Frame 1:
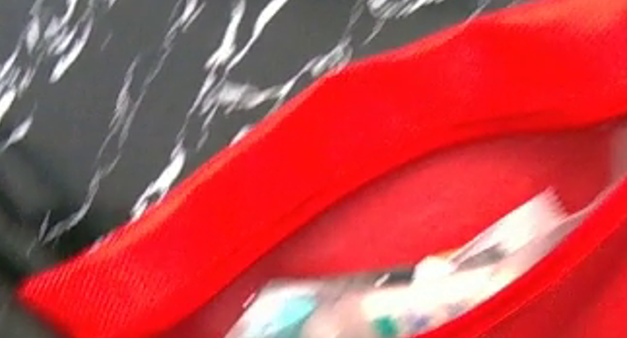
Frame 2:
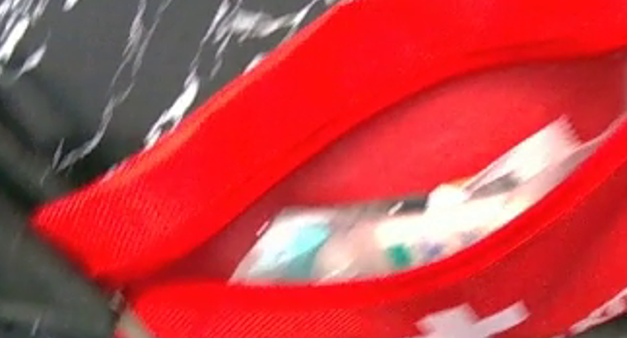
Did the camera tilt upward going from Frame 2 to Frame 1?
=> yes
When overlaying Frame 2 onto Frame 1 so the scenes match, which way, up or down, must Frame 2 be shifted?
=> down
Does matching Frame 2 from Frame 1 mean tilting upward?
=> no
